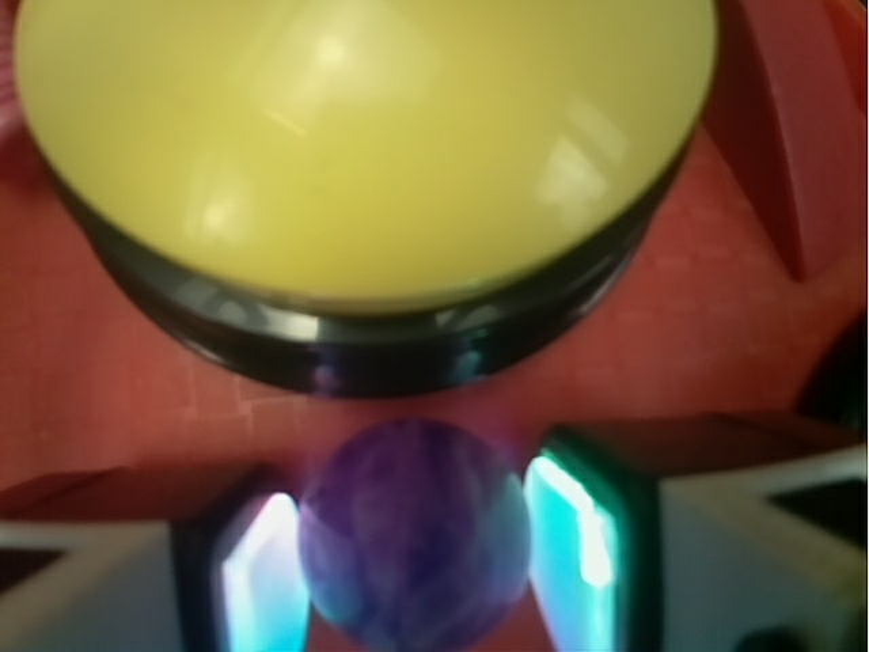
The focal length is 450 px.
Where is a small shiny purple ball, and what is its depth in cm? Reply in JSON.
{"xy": [414, 539], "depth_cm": 4.2}
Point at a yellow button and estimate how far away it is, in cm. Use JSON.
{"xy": [357, 155], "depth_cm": 3.4}
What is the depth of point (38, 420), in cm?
6.4
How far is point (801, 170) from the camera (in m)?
0.066
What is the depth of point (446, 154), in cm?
3.4
